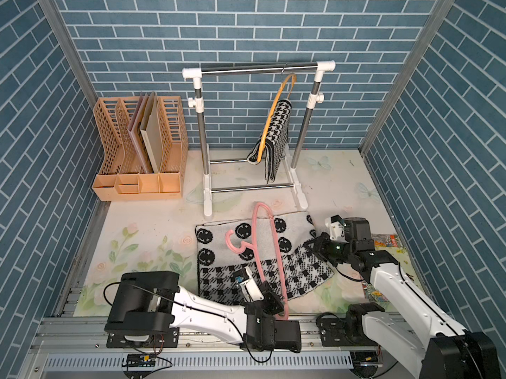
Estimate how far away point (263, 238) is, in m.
0.927
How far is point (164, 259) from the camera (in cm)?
89.7
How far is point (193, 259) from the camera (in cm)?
89.6
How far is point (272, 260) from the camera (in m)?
0.870
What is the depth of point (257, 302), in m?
0.665
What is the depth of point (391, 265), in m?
0.585
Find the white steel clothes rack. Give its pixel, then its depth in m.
(301, 198), 1.012 m
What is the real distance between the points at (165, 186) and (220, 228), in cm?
30.8
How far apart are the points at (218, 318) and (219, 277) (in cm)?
36.2
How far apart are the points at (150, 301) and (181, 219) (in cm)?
52.6
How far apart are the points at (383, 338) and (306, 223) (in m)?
0.420
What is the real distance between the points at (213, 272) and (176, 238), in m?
0.195
